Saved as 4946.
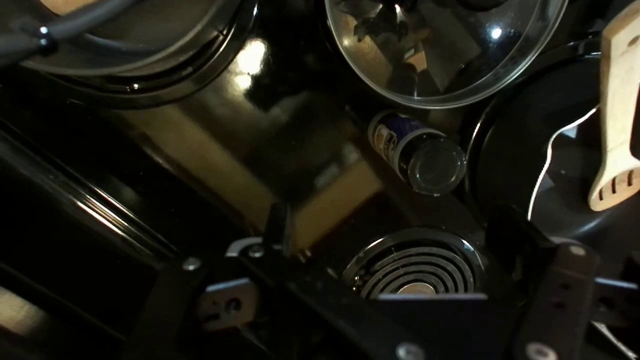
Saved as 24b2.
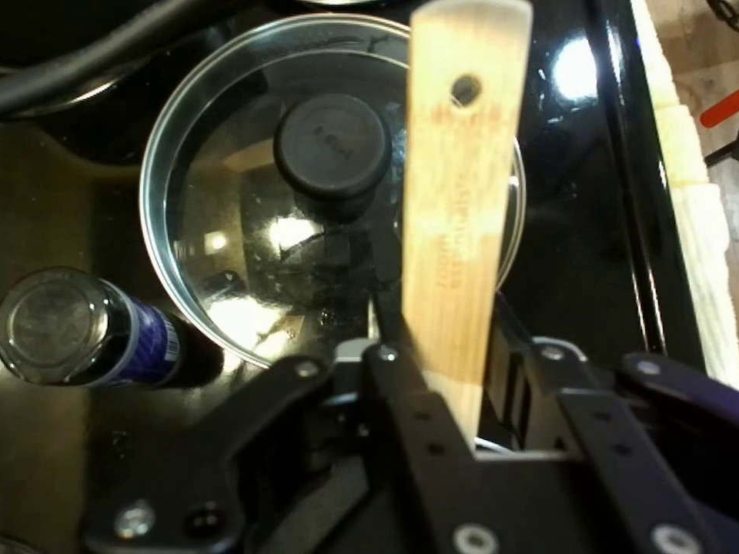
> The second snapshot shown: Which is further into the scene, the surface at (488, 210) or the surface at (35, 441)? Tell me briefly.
The surface at (35, 441) is farther.
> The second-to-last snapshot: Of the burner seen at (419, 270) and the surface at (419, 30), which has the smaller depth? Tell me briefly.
It's the surface at (419, 30).
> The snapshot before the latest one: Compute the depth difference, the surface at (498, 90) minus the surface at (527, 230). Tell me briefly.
Roughly 22.3 cm.
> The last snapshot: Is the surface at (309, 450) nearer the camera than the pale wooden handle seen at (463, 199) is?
yes
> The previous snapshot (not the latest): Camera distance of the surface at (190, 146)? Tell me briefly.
34.0 cm or so.
